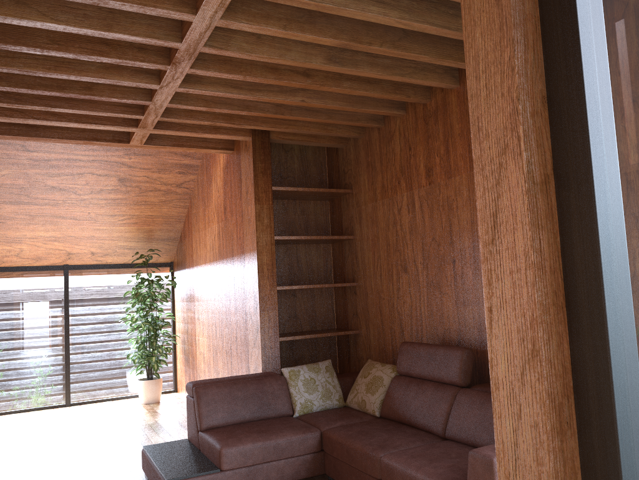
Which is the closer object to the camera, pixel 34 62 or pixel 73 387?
pixel 34 62

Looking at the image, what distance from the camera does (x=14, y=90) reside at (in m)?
3.03

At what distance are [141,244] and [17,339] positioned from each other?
1629 mm

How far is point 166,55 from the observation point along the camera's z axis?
2823mm

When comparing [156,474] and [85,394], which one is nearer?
[156,474]

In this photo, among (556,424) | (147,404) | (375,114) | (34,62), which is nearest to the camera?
(556,424)

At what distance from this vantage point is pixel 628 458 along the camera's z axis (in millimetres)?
697

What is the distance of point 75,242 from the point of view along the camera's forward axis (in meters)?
5.95

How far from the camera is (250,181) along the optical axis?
4.19 meters

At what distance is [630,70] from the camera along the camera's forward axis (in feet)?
2.30

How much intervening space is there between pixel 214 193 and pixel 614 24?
4.60 metres

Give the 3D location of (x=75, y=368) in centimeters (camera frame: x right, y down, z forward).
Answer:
(-283, 139, 617)

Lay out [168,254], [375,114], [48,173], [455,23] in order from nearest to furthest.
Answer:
[455,23] < [375,114] < [48,173] < [168,254]

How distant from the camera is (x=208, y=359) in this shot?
532 cm

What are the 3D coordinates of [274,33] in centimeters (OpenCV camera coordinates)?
(-25, -96, 253)

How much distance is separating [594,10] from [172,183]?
17.3 feet

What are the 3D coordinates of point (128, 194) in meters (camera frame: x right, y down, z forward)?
(-2.02, -0.50, 5.59)

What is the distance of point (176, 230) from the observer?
20.6 ft

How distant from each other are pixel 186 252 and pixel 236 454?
3.42 meters

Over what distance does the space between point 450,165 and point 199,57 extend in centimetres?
160

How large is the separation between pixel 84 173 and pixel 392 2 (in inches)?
149

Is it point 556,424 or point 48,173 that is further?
point 48,173

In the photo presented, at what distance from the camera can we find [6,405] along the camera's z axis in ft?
19.2
